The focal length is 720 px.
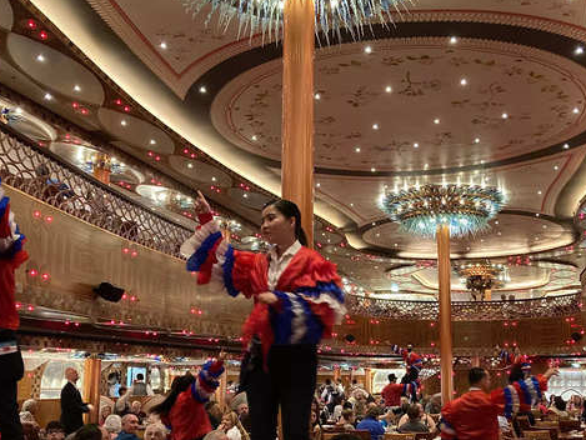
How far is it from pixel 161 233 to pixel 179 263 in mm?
736

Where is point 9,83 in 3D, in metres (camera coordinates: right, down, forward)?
(-4.48, -2.16, 11.41)

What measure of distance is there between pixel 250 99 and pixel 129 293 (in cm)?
414

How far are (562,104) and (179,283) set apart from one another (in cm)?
794

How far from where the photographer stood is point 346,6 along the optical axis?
685cm

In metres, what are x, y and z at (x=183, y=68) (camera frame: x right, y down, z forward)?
(-1.58, -2.17, 10.40)

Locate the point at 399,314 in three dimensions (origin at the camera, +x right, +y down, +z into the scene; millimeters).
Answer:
(4260, 3791, 29020)

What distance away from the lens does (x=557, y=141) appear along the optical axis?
13.4 meters

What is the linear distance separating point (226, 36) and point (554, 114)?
19.2ft

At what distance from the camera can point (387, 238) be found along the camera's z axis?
21366 millimetres

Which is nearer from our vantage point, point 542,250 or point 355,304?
point 542,250

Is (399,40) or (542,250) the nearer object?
(399,40)

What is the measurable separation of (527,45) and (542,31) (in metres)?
0.37

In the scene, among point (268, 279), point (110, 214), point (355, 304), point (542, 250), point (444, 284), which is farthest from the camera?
point (355, 304)

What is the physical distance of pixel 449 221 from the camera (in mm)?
16848

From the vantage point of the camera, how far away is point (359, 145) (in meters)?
13.7

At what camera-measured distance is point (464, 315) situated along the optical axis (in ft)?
93.0

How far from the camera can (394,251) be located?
23409 millimetres

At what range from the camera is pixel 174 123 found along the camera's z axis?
12.8 meters

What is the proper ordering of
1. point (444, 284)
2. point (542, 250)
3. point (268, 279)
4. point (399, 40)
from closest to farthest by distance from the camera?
point (268, 279), point (399, 40), point (444, 284), point (542, 250)

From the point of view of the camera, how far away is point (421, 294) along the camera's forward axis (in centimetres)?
3469

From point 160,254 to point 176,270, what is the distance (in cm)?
70

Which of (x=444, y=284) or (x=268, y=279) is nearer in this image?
(x=268, y=279)
